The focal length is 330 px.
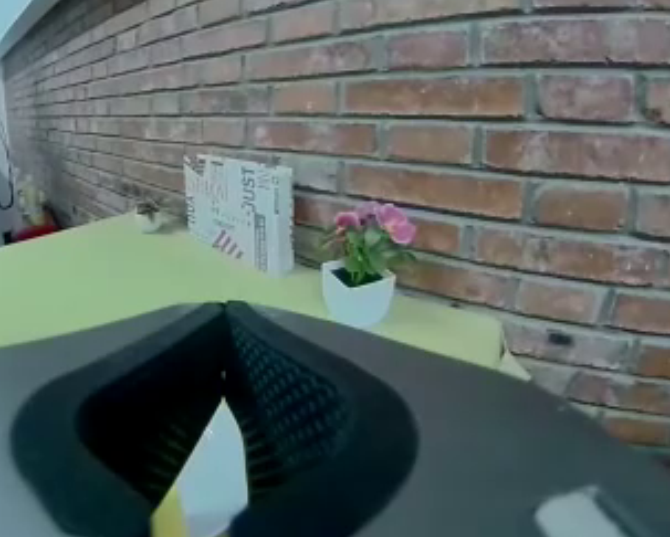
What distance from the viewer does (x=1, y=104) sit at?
1.368m

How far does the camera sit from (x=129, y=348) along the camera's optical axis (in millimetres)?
78

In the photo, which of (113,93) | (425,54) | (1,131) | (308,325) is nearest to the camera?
(308,325)

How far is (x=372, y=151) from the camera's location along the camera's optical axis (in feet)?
1.473

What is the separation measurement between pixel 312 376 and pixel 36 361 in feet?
0.214

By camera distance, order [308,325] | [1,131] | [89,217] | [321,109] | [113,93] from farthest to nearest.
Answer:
[1,131], [89,217], [113,93], [321,109], [308,325]

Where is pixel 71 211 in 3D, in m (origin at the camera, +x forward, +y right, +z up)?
(1.102, -1.068, 0.168)

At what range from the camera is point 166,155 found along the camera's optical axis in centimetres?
65.9

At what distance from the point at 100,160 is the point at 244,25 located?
2.351 feet

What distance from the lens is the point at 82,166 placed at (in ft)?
3.016

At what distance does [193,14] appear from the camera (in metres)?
0.470

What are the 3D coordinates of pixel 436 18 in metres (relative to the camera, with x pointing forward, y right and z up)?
(0.336, 0.142, 0.282)

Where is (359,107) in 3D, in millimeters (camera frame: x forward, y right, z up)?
(427, 42, 213)

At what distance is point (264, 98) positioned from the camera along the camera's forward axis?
1.599 ft

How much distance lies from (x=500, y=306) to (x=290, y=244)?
0.311 meters

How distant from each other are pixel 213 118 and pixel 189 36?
0.183 meters

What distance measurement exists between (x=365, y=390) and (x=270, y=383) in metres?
0.029

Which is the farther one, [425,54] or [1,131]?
[1,131]

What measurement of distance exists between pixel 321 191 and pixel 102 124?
757 millimetres

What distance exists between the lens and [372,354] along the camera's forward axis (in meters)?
0.097

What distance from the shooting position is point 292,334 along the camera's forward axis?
0.102m

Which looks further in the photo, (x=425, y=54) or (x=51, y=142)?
(x=51, y=142)

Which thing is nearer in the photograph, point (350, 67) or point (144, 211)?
point (350, 67)
